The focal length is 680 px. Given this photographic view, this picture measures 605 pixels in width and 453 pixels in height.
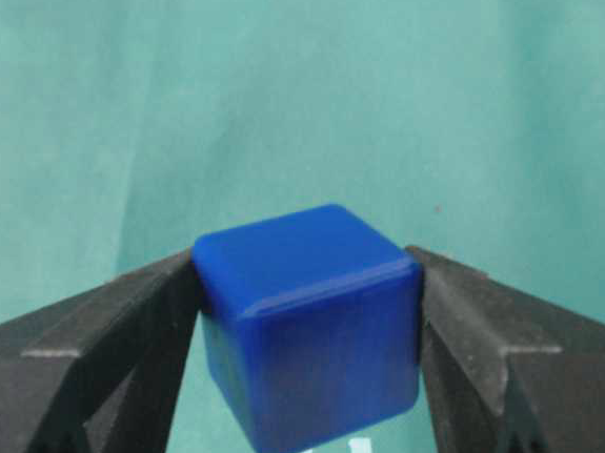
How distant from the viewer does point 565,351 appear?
8.9cm

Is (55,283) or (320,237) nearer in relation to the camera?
(320,237)

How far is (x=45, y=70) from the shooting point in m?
0.29

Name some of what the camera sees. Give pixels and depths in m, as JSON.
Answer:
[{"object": "blue block", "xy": [306, 329], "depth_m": 0.127}]

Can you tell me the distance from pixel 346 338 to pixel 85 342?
0.179ft

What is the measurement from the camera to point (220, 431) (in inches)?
9.43

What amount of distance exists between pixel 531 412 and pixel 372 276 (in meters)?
0.05

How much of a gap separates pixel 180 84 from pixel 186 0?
4.4cm

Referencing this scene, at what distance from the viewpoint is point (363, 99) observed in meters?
0.28

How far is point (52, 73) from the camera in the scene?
0.29 m

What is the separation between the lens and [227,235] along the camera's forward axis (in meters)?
0.15

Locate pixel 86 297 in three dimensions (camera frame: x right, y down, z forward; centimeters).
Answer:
(-3.6, 1.2, 11.4)

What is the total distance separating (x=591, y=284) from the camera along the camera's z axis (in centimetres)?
25.7

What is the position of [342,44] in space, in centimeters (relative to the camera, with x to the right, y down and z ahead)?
(1.7, -7.8, 29.4)

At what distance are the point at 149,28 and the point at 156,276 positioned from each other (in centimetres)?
19.9

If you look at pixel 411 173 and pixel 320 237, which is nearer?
pixel 320 237

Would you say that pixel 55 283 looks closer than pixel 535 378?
No

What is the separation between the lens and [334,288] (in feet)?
0.42
